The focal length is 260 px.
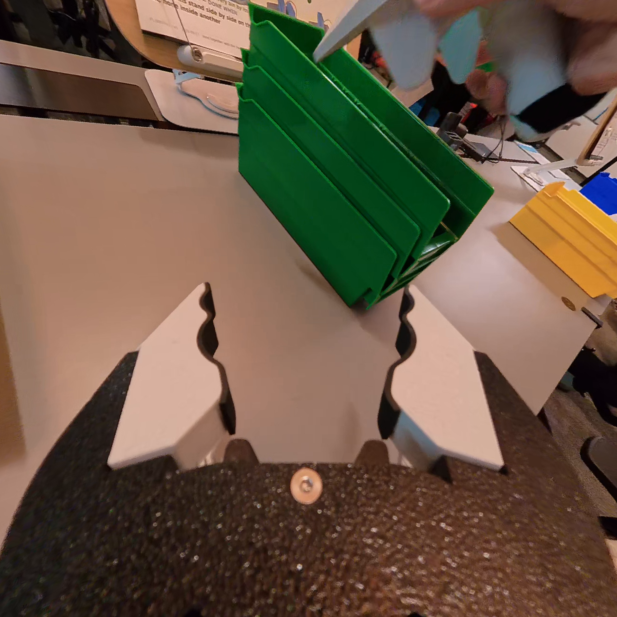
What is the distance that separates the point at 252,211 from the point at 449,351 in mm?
321

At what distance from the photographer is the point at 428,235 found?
207 millimetres

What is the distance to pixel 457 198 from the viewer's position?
265 millimetres

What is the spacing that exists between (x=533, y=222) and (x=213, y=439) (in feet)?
2.810

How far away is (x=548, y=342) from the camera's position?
43.1 cm

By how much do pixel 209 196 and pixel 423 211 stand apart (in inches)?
10.35

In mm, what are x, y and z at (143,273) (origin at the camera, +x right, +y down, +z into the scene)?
(-157, -33, 247)

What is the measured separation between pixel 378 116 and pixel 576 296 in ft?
2.029

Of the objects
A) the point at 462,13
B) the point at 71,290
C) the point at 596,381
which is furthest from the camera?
the point at 596,381

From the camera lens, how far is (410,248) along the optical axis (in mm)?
219

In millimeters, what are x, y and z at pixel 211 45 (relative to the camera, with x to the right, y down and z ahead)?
(-113, -306, 301)

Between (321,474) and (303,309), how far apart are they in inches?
9.53

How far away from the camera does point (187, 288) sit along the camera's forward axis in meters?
0.255

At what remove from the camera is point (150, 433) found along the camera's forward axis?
6.3cm

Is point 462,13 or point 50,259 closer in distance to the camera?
point 462,13

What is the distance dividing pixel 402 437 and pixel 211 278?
247mm

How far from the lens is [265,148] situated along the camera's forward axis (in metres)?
0.315

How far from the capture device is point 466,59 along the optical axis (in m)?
0.183

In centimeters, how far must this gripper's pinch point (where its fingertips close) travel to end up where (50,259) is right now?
23.5

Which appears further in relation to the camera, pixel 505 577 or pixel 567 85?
pixel 567 85

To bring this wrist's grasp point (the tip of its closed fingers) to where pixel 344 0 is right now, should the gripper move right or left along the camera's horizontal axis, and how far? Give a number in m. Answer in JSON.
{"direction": "right", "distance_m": 0.051}

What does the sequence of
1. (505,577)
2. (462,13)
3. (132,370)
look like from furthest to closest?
1. (462,13)
2. (132,370)
3. (505,577)

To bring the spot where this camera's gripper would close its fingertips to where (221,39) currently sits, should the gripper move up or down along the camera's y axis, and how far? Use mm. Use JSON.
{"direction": "up", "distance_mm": 303}

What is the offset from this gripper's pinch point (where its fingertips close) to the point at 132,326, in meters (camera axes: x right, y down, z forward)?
(-0.149, 0.030, 0.066)

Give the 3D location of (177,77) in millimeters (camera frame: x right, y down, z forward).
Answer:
(-205, -361, 405)

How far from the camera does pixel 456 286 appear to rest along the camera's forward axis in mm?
427

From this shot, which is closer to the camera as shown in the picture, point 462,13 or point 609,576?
point 609,576
